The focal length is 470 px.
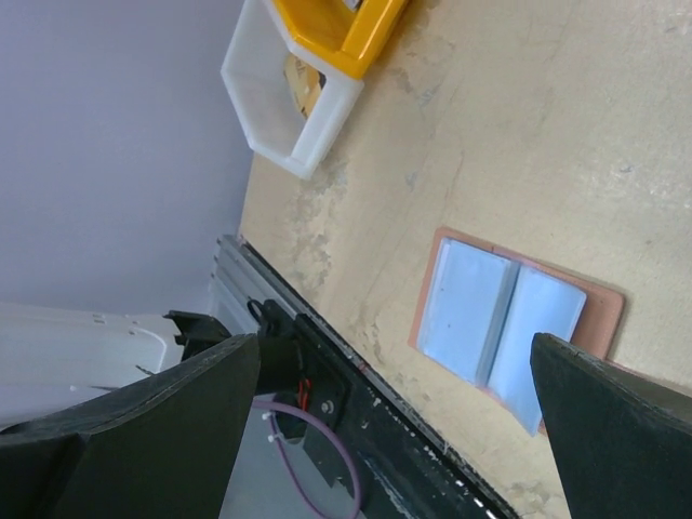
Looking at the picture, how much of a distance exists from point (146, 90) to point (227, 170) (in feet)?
0.486

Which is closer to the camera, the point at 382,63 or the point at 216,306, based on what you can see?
the point at 382,63

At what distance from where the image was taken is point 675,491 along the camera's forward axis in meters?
0.065

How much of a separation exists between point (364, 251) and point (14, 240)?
456 mm

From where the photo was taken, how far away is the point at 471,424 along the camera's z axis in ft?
1.140

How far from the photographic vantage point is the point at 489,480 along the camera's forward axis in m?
0.332

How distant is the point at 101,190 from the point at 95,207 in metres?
0.023

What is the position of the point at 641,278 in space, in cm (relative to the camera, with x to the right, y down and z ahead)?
(16.7, 1.1, 24.7)

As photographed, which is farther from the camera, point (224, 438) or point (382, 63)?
point (382, 63)

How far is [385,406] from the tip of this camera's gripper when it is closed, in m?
0.302

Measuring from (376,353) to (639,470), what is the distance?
1.226 feet

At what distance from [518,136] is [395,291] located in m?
0.173

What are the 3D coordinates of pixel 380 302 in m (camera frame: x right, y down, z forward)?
(0.033, 0.040, 0.442)

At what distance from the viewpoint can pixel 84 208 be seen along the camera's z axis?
0.649 m

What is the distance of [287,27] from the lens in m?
0.433

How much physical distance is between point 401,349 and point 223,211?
0.435 metres

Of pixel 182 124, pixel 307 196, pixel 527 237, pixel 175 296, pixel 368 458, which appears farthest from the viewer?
pixel 175 296

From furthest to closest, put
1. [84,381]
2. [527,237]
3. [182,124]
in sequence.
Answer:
[182,124] → [84,381] → [527,237]

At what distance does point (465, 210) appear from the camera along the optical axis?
0.357 meters

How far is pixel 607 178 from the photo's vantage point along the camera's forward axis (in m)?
0.265

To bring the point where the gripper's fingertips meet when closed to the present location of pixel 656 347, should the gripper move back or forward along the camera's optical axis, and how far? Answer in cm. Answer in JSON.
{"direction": "forward", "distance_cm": 9.2}

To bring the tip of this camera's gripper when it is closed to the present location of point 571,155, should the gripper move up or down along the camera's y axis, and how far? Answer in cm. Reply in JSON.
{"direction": "up", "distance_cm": 9.5}

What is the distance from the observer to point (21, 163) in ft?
1.952

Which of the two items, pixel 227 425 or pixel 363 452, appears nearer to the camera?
pixel 227 425

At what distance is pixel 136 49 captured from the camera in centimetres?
60.3

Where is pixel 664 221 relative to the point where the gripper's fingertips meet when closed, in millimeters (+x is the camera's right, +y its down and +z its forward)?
(159, -49, 90)

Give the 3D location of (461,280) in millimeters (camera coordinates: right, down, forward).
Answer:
(86, 16, 344)
